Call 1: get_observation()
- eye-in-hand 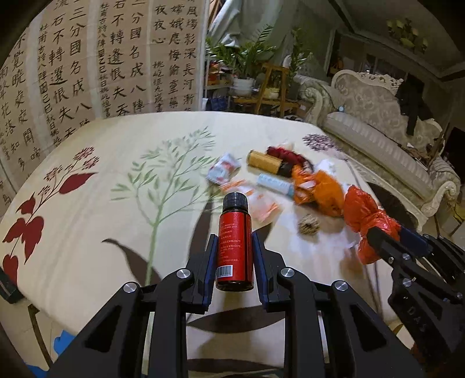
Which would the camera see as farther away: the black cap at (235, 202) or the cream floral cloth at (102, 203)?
cream floral cloth
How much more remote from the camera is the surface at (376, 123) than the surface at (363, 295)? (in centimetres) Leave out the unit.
126.5
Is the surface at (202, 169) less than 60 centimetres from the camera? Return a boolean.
true
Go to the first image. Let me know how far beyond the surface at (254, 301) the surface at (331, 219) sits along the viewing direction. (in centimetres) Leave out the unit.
7.9
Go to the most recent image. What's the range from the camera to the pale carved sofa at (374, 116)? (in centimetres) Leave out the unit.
138.4
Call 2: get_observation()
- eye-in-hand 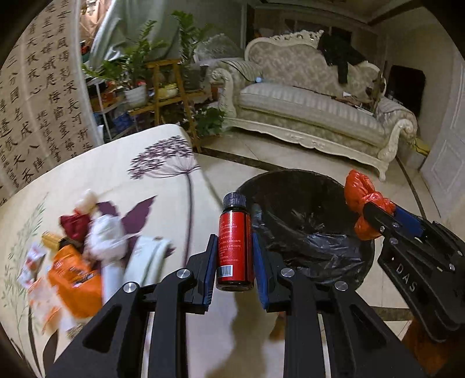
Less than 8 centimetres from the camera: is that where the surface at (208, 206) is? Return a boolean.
false
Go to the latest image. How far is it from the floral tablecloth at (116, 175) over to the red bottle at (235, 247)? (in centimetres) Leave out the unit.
23.7
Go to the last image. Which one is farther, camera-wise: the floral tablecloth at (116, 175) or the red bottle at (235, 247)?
floral tablecloth
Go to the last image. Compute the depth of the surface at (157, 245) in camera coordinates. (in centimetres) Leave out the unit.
15.0
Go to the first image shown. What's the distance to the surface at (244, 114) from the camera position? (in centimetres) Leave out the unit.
46.3
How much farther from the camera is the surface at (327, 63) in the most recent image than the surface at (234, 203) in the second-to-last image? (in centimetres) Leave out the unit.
113.0
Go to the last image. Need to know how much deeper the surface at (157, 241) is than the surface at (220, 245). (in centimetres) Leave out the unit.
4.8
